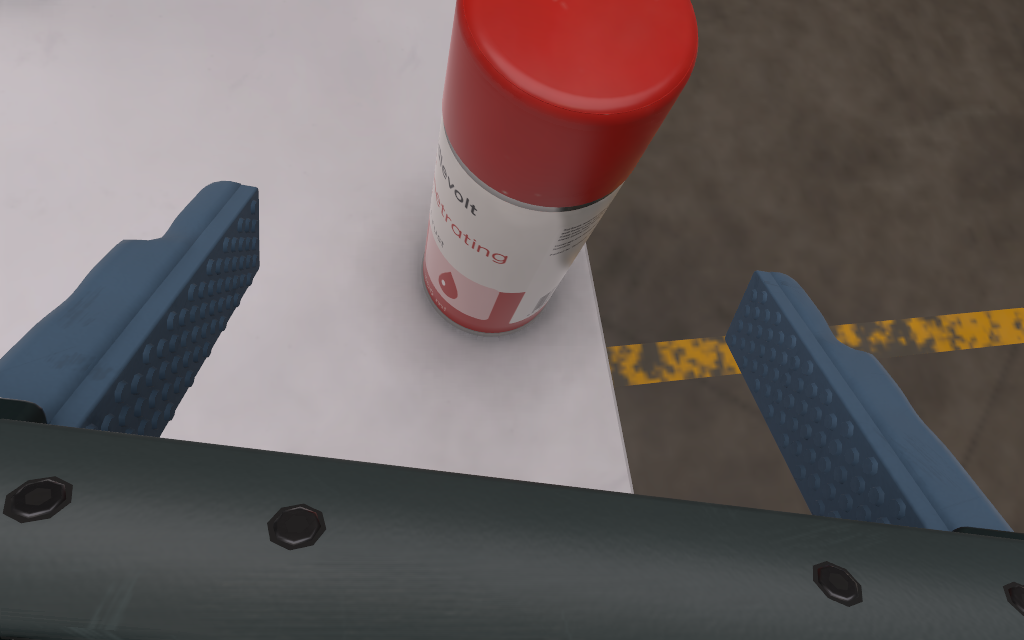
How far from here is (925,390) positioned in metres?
1.23

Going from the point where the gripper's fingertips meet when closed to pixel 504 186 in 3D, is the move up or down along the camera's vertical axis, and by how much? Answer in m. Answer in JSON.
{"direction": "up", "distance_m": 0.027}

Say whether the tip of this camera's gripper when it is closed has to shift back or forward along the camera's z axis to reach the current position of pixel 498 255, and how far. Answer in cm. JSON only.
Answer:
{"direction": "forward", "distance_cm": 8.6}

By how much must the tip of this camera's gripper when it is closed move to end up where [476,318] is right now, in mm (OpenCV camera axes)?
(-15, 11, 150)

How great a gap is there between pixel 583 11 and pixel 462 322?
0.554 feet

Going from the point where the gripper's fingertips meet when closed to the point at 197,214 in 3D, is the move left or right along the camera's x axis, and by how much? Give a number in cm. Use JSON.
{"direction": "left", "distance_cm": 5.7}

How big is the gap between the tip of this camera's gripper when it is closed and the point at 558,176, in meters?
0.04

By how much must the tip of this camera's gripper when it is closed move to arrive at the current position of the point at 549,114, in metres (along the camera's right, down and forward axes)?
(0.009, -0.038, 0.010)

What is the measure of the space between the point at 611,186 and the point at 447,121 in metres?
0.05

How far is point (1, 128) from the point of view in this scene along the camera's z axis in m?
0.31

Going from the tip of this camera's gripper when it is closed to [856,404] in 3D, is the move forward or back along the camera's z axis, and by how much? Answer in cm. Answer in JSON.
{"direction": "back", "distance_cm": 3.7}

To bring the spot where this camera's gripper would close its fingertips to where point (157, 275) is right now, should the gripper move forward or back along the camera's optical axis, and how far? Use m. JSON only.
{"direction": "back", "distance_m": 0.047}

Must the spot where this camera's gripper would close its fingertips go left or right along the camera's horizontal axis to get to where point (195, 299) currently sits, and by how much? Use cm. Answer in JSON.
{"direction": "left", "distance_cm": 5.1}

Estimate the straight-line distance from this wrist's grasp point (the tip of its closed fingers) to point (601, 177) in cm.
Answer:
5.4

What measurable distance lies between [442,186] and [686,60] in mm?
93

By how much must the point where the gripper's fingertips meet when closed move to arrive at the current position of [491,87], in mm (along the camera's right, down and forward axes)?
(-5, -45, 12)

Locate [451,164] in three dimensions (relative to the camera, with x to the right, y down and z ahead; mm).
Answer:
(-19, -49, 211)

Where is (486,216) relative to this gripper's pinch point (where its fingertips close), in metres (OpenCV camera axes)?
(-0.008, -0.022, 0.065)

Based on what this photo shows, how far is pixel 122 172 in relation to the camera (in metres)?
0.32

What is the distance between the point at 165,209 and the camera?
0.32 m
